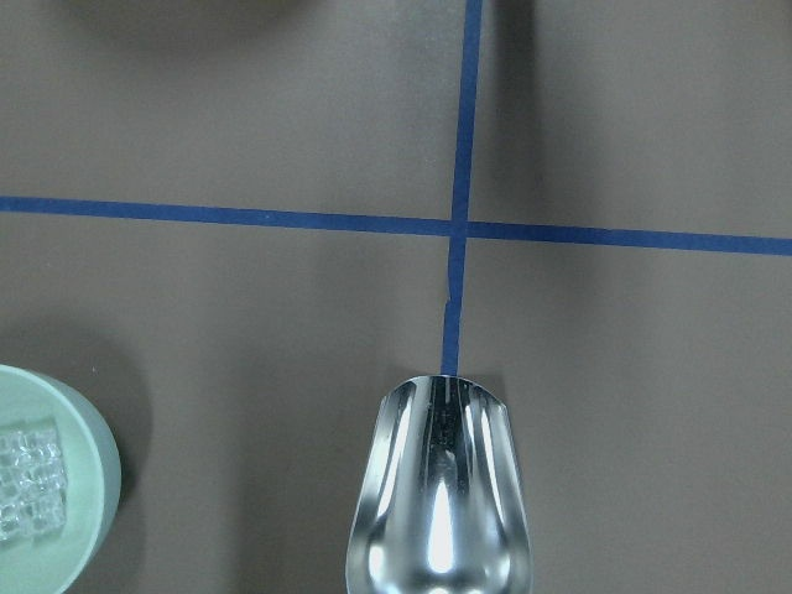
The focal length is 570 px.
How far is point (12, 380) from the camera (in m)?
0.34
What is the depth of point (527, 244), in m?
0.35
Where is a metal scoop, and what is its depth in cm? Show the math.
Pixel: (438, 526)
Opposite edges: (363, 485), (519, 485)
Span in the image = 519 − 363 = 156 px
Real span ≈ 8.8 cm
Depth = focal length × real span / span in the image = 570 × 8.8 / 156 = 32.2 cm
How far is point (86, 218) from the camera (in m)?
0.37
